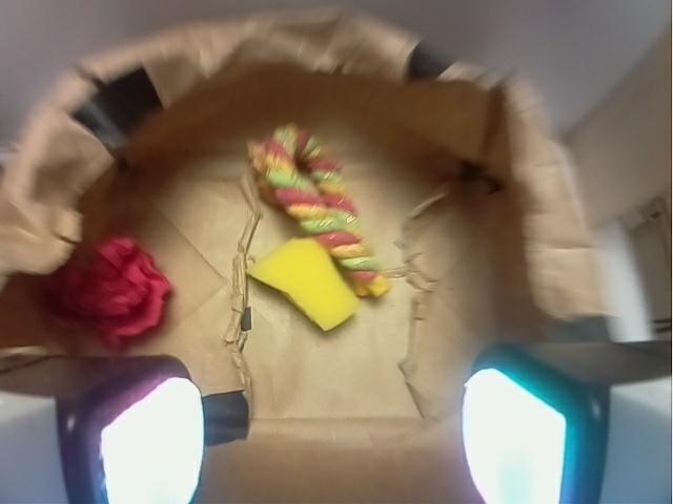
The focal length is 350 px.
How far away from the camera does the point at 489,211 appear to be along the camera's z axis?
0.23 metres

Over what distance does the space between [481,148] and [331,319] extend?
0.411 feet

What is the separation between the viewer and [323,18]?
6.68 inches

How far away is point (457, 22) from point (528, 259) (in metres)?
0.14

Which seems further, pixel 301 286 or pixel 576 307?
pixel 301 286

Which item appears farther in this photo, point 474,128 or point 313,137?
point 313,137

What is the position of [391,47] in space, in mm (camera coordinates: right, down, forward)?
(34, -100, 161)

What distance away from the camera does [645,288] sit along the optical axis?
240 millimetres

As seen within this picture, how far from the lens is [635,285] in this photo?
0.24 m

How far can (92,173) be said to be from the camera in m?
0.14

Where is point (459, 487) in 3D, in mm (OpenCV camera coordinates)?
(79, 132, 188)

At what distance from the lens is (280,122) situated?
0.23 m

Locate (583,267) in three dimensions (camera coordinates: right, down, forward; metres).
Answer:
(0.100, 0.004, 0.126)

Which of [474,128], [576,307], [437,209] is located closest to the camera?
[576,307]

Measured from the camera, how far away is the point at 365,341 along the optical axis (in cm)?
21.4

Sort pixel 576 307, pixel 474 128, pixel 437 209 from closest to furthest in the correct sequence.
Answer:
pixel 576 307 → pixel 474 128 → pixel 437 209

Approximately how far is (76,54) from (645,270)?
16.70 inches

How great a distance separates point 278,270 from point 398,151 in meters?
0.13

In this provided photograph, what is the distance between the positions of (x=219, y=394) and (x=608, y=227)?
304 mm

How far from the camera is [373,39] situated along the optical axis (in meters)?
0.17

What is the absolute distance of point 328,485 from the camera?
186mm

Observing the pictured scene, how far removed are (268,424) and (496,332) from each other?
0.15 m

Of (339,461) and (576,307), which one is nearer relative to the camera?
(576,307)
